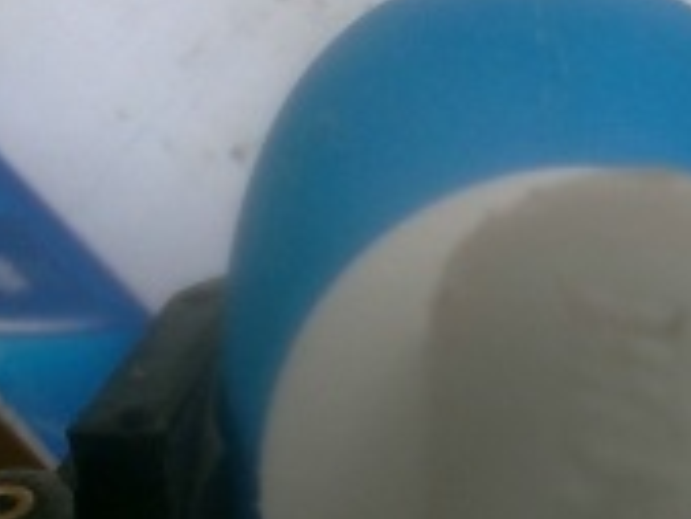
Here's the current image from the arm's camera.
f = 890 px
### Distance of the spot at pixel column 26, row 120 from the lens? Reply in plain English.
The spot at pixel column 26, row 120 lies at roughly 0.437 metres from the camera.

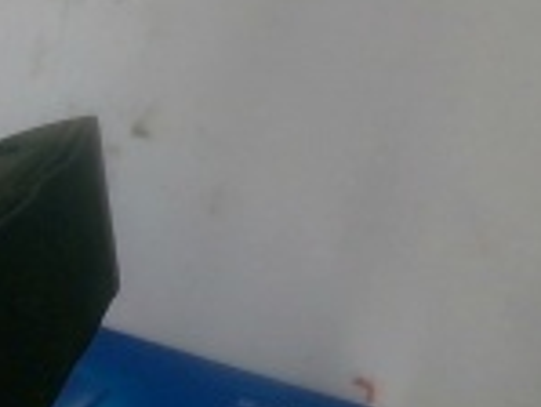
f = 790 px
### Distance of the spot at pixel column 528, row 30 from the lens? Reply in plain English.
The spot at pixel column 528, row 30 lies at roughly 0.279 metres from the camera.

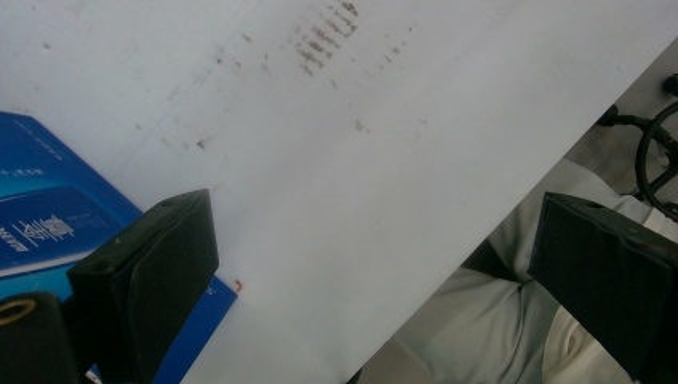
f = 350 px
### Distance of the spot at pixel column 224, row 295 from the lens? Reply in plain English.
The spot at pixel column 224, row 295 lies at roughly 0.311 metres from the camera.

